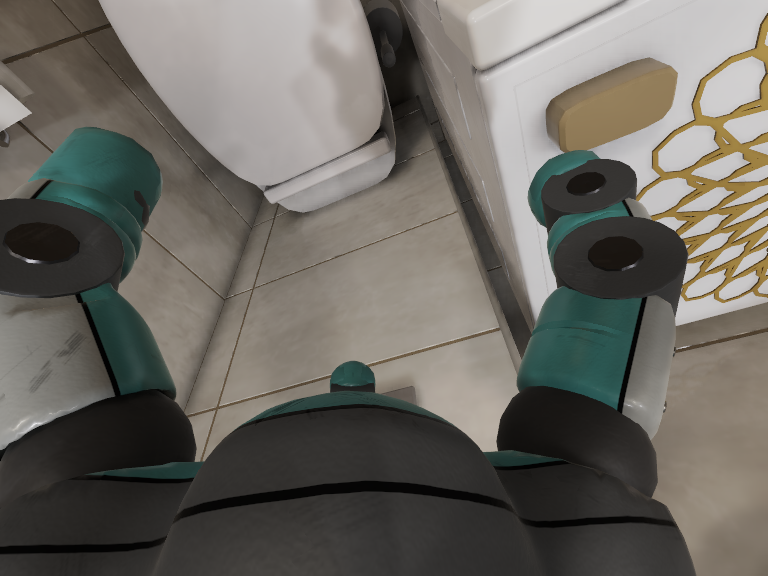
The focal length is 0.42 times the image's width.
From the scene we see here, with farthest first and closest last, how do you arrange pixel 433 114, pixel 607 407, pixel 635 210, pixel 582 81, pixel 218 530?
pixel 433 114 > pixel 582 81 > pixel 635 210 > pixel 607 407 > pixel 218 530

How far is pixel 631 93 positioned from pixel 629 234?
0.672 feet

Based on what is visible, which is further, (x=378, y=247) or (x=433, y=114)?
(x=433, y=114)

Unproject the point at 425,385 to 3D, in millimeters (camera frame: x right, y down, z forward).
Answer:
(48, 113, 399)

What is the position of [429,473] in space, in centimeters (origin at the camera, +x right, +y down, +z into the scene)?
(0.4, 1.6, 3.0)

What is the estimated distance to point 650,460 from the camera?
0.173 ft

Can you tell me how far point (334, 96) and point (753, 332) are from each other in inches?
27.34

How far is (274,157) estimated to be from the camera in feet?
2.159

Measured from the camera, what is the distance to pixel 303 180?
2.309ft

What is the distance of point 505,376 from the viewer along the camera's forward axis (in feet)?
1.208

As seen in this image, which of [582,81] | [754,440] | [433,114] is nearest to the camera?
[582,81]

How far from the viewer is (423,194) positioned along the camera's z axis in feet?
2.160

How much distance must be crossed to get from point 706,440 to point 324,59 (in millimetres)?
728

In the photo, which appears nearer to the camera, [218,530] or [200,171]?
[218,530]

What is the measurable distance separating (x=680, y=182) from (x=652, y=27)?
135mm

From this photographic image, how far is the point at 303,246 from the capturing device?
71.4 centimetres

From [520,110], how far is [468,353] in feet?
0.850

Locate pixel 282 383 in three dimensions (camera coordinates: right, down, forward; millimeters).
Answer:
(-145, 137, 491)

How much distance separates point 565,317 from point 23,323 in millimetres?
90

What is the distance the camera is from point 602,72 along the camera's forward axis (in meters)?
0.226

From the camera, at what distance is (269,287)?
66.6 centimetres

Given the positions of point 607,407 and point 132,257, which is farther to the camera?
point 132,257

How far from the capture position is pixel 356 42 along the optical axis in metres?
0.536
